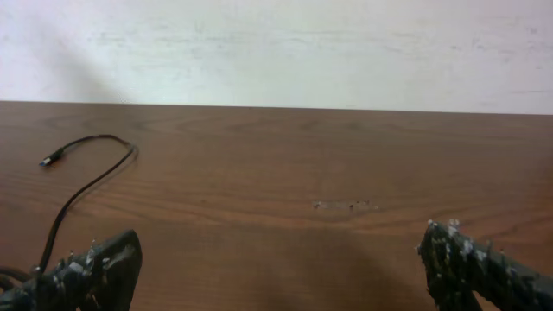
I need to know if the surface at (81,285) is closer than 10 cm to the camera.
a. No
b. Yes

b

